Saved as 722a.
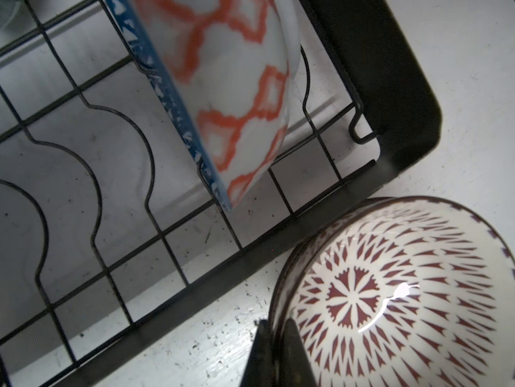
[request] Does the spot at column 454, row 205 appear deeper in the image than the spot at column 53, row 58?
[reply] no
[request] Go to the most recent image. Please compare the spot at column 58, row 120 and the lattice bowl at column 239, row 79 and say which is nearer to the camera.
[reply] lattice bowl at column 239, row 79
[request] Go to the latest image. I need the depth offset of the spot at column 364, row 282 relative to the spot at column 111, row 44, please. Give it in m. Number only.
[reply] -0.023
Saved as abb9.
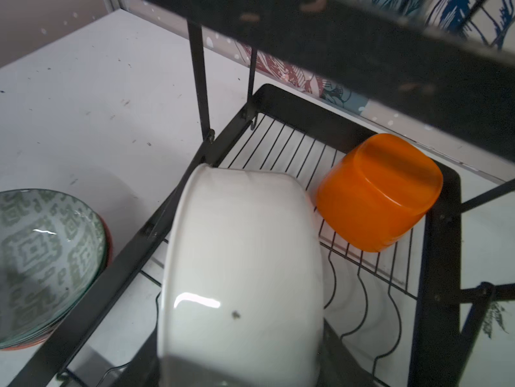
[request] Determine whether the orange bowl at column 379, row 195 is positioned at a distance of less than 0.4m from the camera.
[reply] yes
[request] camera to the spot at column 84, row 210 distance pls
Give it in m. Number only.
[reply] 0.198
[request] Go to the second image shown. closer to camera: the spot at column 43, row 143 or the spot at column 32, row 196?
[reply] spot at column 32, row 196
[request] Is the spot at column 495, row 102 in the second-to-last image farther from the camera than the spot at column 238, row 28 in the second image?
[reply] yes
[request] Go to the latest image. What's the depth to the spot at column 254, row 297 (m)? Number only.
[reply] 0.068
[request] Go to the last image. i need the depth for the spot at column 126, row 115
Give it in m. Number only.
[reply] 0.345
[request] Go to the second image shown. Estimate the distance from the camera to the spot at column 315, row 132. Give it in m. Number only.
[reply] 0.342
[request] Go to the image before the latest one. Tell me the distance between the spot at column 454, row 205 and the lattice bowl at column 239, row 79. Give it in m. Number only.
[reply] 0.098
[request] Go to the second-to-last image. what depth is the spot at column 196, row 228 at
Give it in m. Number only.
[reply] 0.161
